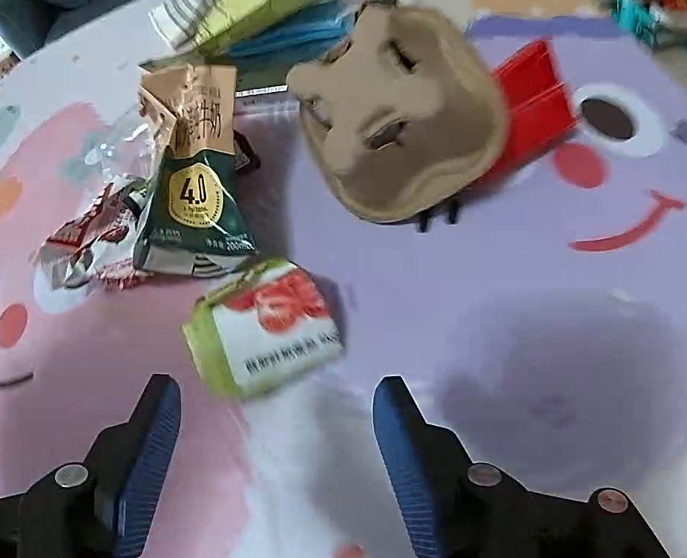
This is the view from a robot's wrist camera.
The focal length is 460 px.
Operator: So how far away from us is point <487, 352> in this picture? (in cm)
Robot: 19.2
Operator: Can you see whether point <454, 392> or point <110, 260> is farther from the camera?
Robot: point <110, 260>
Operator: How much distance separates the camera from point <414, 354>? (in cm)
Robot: 19.8
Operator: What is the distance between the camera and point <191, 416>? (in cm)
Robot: 20.0
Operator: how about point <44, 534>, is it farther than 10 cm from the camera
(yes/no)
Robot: no
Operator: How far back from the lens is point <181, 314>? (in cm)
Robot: 22.8
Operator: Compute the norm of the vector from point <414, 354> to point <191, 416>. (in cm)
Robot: 10.7
